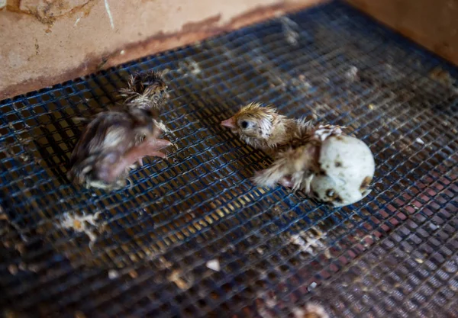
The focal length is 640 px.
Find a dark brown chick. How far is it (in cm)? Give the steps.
Pixel: (121, 136)
Edge pixels: (83, 184), (162, 79)
Span in the image = √((162 - 83)² + (184 - 79)²) = 131 px
True span ≈ 4.8 cm
Distance from the camera = focal length × true span / span in the image = 640 × 4.8 / 131 = 23.5 cm
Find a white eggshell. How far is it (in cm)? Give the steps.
Pixel: (343, 171)
Edge pixels: (333, 203), (354, 138)
Span in the image = √((354 - 333)² + (203 - 138)²) = 68 px
True span ≈ 2.5 cm
Distance from the camera = focal length × true span / span in the image = 640 × 2.5 / 68 = 23.5 cm
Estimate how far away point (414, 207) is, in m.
0.253
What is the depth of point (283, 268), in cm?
22.8
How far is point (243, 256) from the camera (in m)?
0.228
